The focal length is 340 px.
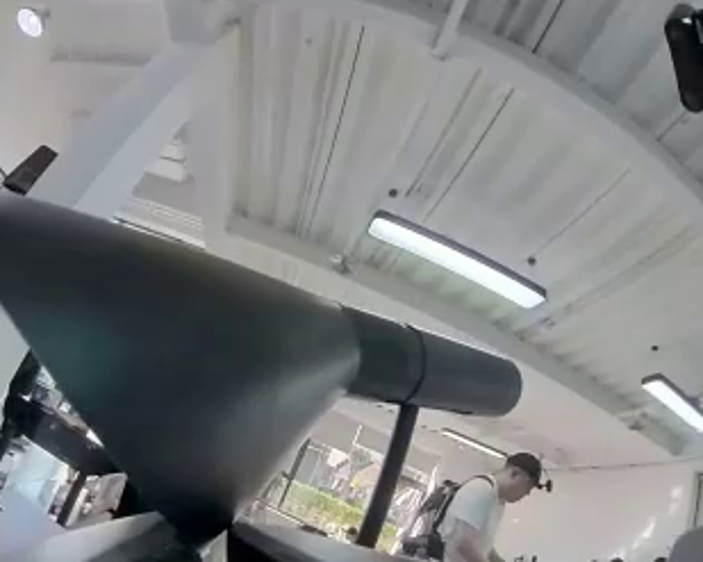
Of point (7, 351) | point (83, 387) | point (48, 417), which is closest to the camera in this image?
point (83, 387)

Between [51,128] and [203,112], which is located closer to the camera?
[203,112]

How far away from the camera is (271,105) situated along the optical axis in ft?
6.690

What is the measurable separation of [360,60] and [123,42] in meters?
4.847

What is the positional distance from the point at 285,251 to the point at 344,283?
59.1cm

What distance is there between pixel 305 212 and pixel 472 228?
1197 mm

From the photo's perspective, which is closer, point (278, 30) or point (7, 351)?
point (7, 351)

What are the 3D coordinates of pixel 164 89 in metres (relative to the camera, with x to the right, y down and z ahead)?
(-0.689, -0.830, 1.225)

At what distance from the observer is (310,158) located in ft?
7.586

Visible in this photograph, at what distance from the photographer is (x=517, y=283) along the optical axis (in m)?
2.194

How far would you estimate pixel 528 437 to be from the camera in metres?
4.631

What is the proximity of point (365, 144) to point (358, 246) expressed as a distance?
3.131 feet

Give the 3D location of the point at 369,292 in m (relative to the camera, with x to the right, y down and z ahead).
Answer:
(0.156, 0.094, 3.060)

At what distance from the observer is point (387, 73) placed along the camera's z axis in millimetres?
1746

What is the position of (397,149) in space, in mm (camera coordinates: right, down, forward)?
(282, -750, 2067)

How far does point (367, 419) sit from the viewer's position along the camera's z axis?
15.549 ft

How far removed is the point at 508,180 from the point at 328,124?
1.064 meters

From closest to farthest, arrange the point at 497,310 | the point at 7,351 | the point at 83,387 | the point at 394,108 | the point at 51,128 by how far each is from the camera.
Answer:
1. the point at 83,387
2. the point at 7,351
3. the point at 394,108
4. the point at 497,310
5. the point at 51,128

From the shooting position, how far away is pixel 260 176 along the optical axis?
2.548m

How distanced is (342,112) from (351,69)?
0.885ft

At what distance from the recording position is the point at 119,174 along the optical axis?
3.502 feet

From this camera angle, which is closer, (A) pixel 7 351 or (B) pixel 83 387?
(B) pixel 83 387

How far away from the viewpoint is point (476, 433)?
4.959 m
